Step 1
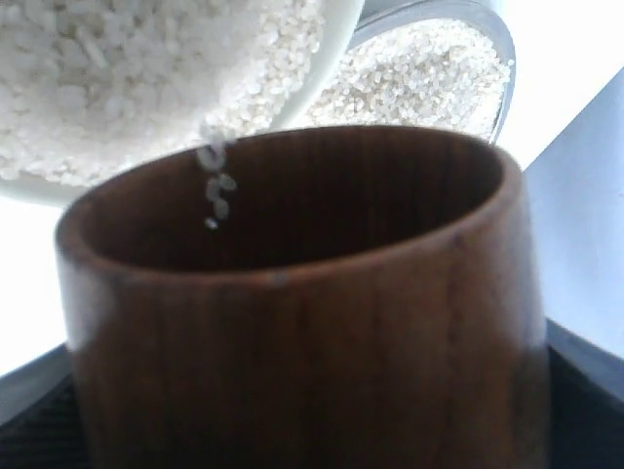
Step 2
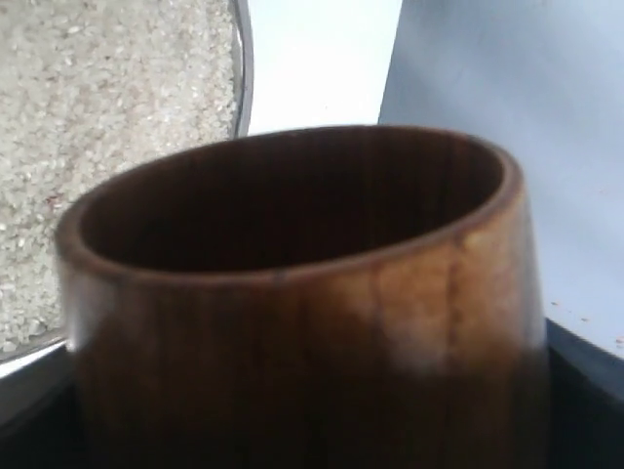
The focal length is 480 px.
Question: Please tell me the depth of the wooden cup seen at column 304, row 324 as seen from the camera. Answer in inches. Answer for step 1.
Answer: 2.3 in.

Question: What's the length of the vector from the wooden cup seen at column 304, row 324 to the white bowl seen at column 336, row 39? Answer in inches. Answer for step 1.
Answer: Just about 4.5 in.

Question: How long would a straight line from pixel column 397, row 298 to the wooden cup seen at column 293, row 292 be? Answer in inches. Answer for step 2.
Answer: About 0.5 in, straight-line.

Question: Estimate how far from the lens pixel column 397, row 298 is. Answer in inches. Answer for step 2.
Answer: I'd estimate 2.4 in.

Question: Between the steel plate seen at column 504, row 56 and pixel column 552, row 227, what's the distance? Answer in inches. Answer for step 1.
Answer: Around 19.8 in, point to point.

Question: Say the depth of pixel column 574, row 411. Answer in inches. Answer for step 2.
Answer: It's about 3.0 in away.

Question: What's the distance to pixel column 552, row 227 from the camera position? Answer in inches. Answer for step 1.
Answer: It's about 26.9 in away.

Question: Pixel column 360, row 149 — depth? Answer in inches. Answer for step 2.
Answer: It's 4.6 in away.

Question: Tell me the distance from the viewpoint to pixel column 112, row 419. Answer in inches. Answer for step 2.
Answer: Estimated at 2.7 in.

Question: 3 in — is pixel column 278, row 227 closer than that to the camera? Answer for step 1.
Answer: no

